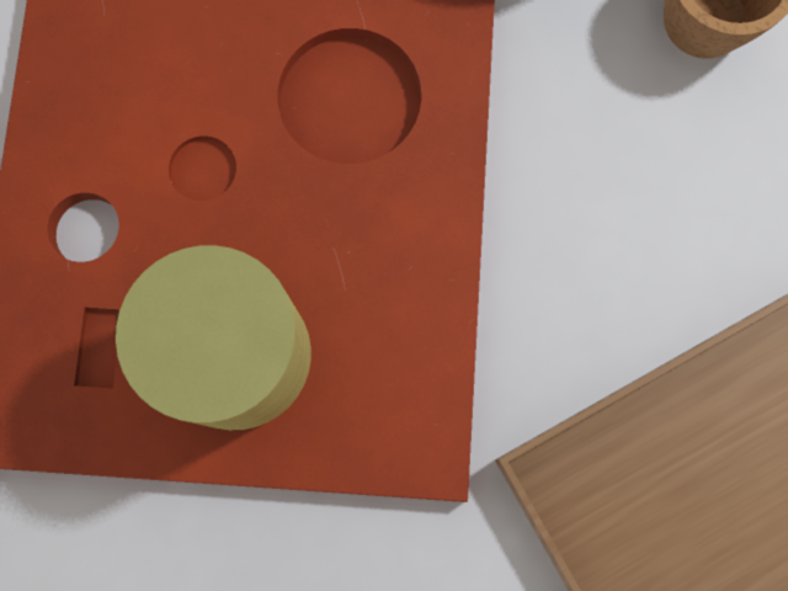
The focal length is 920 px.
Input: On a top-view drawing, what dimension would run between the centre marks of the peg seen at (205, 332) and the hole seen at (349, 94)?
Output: 10.4 cm
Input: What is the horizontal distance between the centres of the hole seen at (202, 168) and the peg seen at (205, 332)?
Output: 7.0 cm
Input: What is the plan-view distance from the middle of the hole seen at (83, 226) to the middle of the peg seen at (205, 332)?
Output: 7.3 cm
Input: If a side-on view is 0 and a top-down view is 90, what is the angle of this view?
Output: 79 deg
